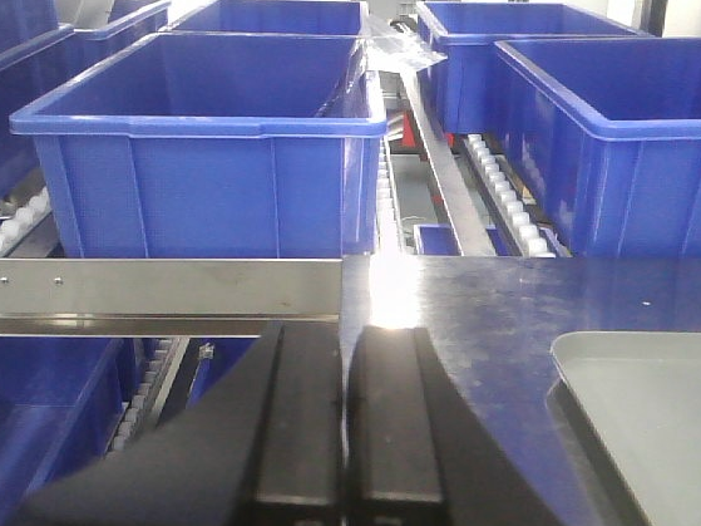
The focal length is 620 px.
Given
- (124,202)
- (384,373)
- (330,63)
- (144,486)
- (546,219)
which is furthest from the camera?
(330,63)

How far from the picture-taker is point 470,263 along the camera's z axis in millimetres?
601

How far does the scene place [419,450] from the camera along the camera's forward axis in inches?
3.29

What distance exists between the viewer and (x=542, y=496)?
0.34 meters

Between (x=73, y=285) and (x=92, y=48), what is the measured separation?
0.50 metres

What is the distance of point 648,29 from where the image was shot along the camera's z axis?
47.54 inches

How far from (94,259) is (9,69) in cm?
35.3

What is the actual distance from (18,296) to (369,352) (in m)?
0.65

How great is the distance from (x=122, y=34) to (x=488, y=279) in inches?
31.44

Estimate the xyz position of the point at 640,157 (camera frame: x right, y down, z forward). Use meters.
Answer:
(0.269, -0.098, 0.586)

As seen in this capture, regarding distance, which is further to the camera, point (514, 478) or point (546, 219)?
point (546, 219)

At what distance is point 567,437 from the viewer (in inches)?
14.74

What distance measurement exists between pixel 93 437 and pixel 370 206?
27.74 inches

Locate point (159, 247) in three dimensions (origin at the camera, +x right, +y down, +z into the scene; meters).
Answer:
(-0.195, -0.016, 0.635)

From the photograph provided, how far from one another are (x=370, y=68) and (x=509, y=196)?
0.836ft

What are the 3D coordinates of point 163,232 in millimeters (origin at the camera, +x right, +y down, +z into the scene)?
(-189, -31, 626)

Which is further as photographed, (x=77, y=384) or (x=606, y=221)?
(x=77, y=384)

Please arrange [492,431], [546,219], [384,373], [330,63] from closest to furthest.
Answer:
[384,373], [492,431], [546,219], [330,63]

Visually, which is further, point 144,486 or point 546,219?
point 546,219

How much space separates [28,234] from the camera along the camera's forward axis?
72.7 cm

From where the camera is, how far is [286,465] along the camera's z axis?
0.08 meters

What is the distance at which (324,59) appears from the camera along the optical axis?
0.96 metres

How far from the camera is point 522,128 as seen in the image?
0.85m
